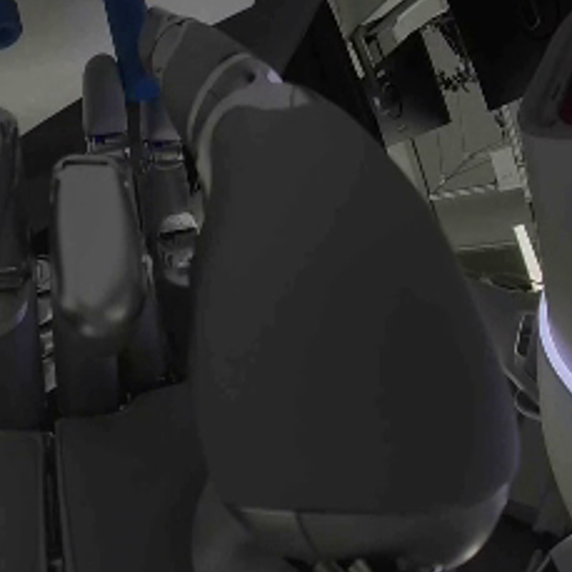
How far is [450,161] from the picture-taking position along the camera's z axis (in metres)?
3.133

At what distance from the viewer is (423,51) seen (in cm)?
117.0

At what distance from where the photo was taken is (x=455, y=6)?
2.821ft

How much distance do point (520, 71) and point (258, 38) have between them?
955 millimetres

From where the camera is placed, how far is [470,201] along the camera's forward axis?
3301 millimetres

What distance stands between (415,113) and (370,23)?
14.38 inches

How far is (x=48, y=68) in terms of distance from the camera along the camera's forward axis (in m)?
0.124

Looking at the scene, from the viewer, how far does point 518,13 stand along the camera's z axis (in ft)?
2.391

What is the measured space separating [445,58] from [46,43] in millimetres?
3311

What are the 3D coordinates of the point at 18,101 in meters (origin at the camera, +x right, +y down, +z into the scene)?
(-0.144, -0.074, 0.131)

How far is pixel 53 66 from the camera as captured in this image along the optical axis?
4.94 inches

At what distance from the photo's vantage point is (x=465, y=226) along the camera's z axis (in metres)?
3.463

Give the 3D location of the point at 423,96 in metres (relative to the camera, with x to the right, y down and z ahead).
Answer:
(0.606, -0.606, 1.279)

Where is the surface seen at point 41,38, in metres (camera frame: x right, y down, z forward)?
(-0.105, -0.081, 0.101)

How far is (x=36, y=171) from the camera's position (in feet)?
0.815

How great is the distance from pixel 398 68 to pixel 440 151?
6.995ft
